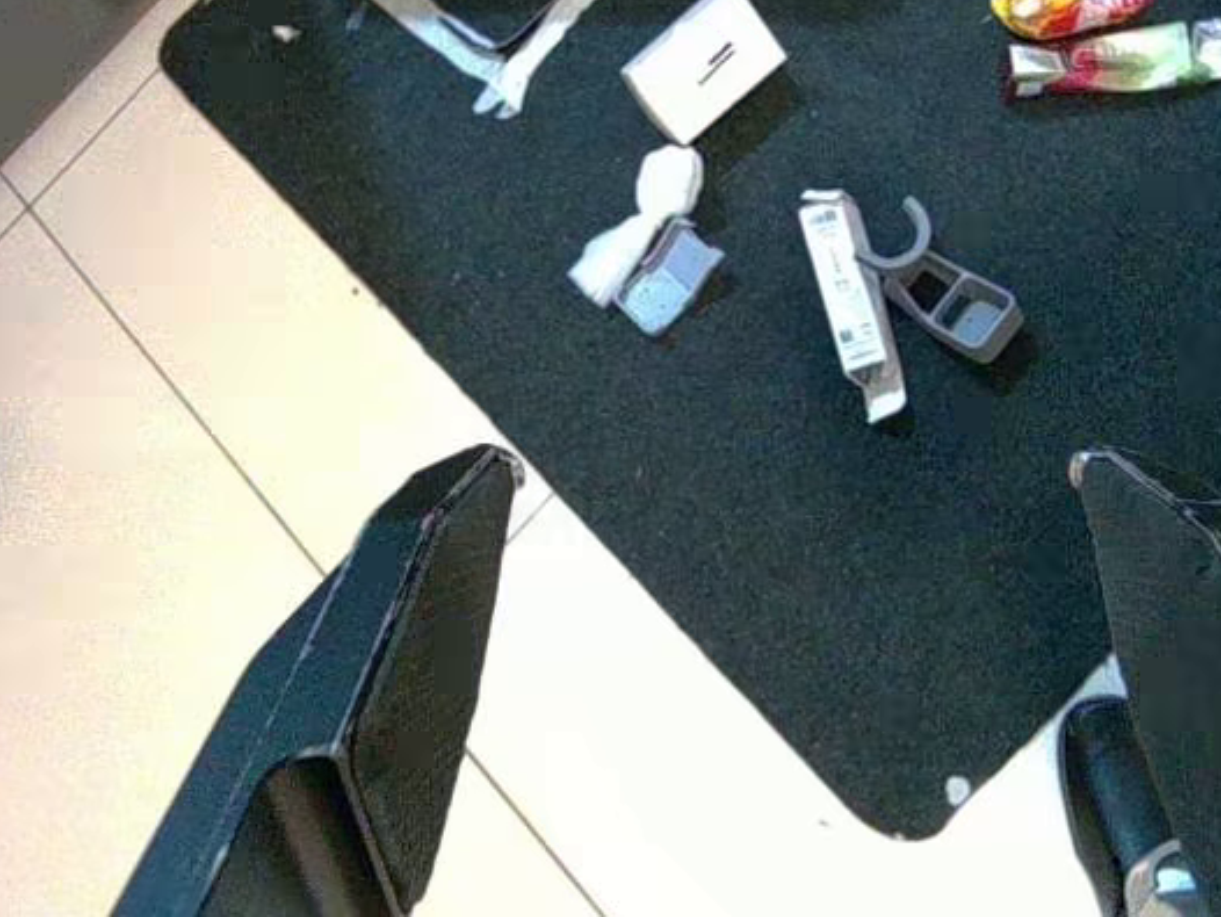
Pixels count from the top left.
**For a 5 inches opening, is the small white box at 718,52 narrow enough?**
yes

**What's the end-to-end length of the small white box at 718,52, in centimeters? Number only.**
10.6

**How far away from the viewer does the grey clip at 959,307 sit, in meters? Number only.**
0.647

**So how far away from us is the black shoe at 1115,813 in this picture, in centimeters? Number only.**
56.5

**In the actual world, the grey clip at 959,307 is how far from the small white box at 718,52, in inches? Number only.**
10.0

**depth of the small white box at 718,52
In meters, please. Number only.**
0.679

